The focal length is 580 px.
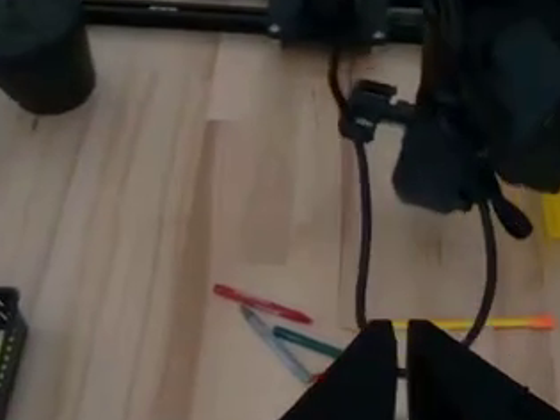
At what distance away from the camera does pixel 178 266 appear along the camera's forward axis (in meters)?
0.516

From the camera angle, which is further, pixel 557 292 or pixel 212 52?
pixel 212 52

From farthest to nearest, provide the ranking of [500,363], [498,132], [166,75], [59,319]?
[166,75] > [59,319] > [500,363] > [498,132]

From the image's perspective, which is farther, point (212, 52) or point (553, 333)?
point (212, 52)

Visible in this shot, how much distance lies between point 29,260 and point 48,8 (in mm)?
221

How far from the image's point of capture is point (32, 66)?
531 mm

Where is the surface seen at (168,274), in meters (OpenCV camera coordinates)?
(-0.095, 0.057, 0.513)

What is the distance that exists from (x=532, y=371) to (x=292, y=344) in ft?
0.666

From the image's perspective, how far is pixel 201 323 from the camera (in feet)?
1.608

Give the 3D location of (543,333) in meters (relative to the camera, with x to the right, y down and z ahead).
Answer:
(0.227, 0.106, 0.466)

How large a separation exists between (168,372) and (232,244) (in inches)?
4.83

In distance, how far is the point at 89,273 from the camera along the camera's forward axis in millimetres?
518

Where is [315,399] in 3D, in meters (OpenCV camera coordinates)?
(0.005, 0.024, 0.072)

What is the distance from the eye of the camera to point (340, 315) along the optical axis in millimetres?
485

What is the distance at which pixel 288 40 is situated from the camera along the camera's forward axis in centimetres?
61.8

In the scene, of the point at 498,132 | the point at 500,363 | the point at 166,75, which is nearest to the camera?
the point at 498,132

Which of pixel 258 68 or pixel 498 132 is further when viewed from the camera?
pixel 258 68

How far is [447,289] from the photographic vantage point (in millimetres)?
492

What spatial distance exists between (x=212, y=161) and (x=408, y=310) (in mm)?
233

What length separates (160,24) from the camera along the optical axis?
0.650m

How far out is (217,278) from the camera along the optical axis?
50.8 centimetres

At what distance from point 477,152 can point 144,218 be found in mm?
304

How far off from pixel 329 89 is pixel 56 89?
0.848 ft
